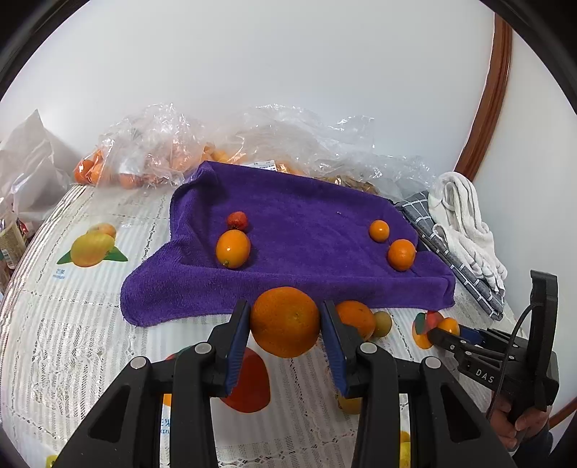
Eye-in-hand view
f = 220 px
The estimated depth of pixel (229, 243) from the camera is 0.188 m.
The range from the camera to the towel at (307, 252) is 0.248 m.
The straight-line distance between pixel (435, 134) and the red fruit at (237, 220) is 0.595 m.
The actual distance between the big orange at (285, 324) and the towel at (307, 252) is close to 0.153 m.
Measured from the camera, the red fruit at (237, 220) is 0.229 m away.
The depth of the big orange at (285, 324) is 0.101 m.
